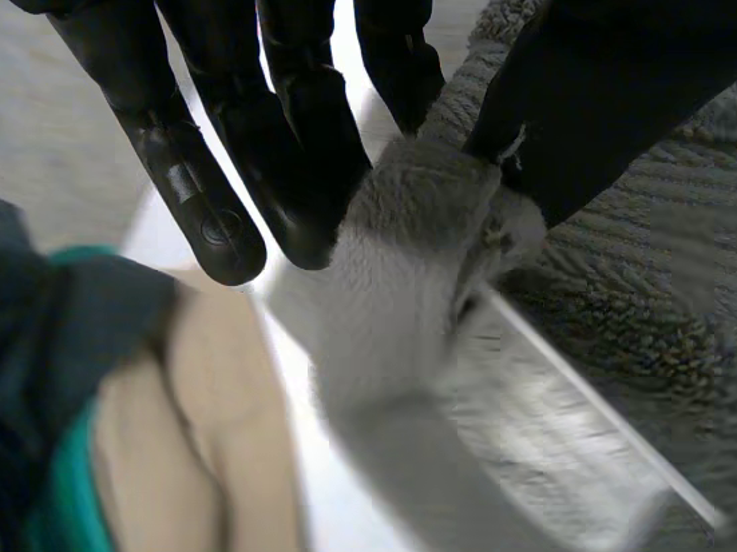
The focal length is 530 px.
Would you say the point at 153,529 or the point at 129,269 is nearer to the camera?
the point at 153,529

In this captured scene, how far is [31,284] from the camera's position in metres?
0.230

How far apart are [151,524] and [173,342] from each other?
9.4cm

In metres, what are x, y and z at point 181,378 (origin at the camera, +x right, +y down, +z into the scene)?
(-0.092, 0.050, 0.257)

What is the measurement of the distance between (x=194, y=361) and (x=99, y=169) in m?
0.426

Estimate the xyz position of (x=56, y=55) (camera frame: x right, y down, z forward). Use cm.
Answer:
(-32.5, -23.0, 54.5)

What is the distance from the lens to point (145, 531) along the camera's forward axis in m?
0.204

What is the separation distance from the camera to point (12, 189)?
553mm

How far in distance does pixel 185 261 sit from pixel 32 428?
0.711 feet

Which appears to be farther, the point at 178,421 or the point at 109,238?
the point at 109,238

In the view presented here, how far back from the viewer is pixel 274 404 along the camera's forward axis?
24.7 centimetres

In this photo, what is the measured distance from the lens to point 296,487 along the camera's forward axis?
21.9 centimetres

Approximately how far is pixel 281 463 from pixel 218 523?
1.32 inches

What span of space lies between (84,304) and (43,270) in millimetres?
23

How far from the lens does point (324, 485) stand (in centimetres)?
21.1

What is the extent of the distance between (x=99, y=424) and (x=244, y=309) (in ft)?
0.308

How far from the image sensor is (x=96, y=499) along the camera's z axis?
0.212 metres

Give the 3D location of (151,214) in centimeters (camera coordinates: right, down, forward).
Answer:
(-23.7, -6.8, 57.6)

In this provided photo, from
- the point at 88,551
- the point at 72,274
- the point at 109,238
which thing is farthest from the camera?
the point at 109,238

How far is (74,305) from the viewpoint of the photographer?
24.2 centimetres

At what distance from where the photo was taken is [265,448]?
0.761ft

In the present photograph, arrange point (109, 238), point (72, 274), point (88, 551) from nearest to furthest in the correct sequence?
point (88, 551)
point (72, 274)
point (109, 238)

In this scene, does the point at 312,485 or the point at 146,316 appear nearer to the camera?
the point at 312,485
